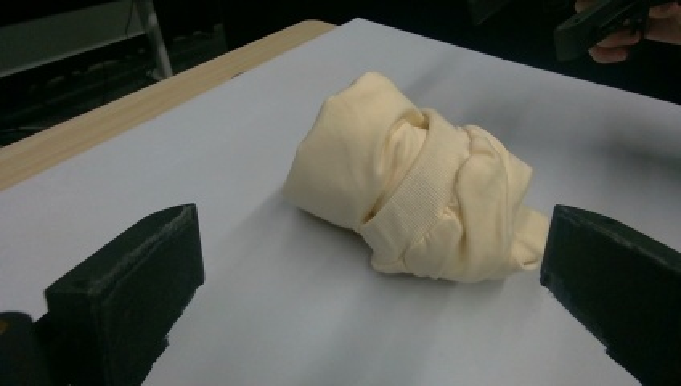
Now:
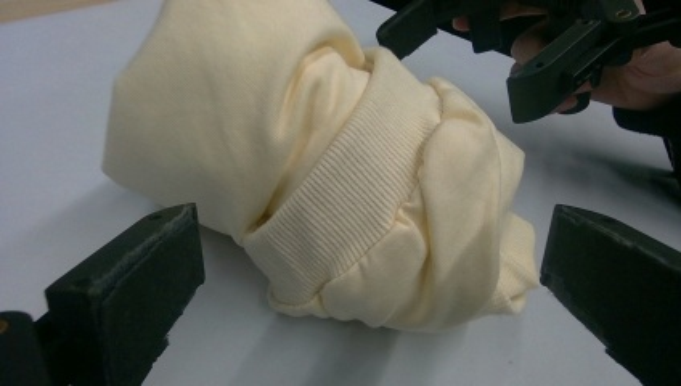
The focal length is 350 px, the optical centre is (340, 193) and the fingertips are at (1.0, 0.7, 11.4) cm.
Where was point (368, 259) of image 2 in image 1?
[429, 235]
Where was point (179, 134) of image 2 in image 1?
[328, 173]
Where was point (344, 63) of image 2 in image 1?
[412, 127]
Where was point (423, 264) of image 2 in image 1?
[461, 237]
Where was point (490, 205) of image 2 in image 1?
[501, 203]
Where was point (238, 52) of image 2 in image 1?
[358, 131]
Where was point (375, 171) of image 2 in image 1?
[431, 187]
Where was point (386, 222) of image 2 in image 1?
[438, 214]
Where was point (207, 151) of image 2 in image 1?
[343, 181]
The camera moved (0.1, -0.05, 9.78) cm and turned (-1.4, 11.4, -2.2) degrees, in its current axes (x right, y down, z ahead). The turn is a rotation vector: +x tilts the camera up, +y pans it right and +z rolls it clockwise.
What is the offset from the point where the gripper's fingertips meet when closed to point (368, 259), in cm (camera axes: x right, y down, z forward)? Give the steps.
Same point in image 1: (429, 235)
Lens distortion: small
With the camera's turn undone = (429, 235) rotated by (1.4, -11.4, 2.2) degrees = (356, 227)
Shift in y = 227 - 259 = -32 px
Pixels from centre = 227 - 193 = 34 px
Depth = (focal length · move down - pixels from centre · move ahead) / shift = (350 · (-0.05) - 34 · 9.78) / (-32) = (-17.5 - 332.52) / (-32) = -350.02 / (-32) = 10.9 cm
Right of the camera = (x - centre x) · depth / focal length = (368 - 340) · 10.9 / 350 = 0.9 cm
Down from the camera = (y - centre y) · depth / focal length = (259 - 193) · 10.9 / 350 = 2.1 cm
From the fingertips = (right, down, depth) - fingertips = (0.9, 2.1, 10.9) - (1.0, 0.7, 11.4) = (-0.1, 1.4, -0.5) cm
Is that point where the fingertips would close? maybe
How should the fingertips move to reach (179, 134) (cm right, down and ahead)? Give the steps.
Same point in image 1: (328, 173)
Lens distortion: small
With the camera's turn undone = (328, 173) rotated by (1.4, -11.4, 2.2) degrees = (258, 162)
Shift in x = 258 - 179 = 79 px
Pixels from centre = 258 - 340 = -82 px
Depth = (focal length · move right - pixels from centre · move ahead) / shift = (350 · 0.1 - (-82) · 9.78) / 79 = (35 - (-801.96)) / 79 = 836.96 / 79 = 10.6 cm
Right of the camera = (x - centre x) · depth / focal length = (179 - 340) · 10.6 / 350 = -4.9 cm
Down from the camera = (y - centre y) · depth / focal length = (134 - 193) · 10.6 / 350 = -1.8 cm
From the fingertips = (right, down, depth) - fingertips = (-4.9, -1.8, 10.6) - (1.0, 0.7, 11.4) = (-5.9, -2.5, -0.8) cm
Is that point where the fingertips would close? no
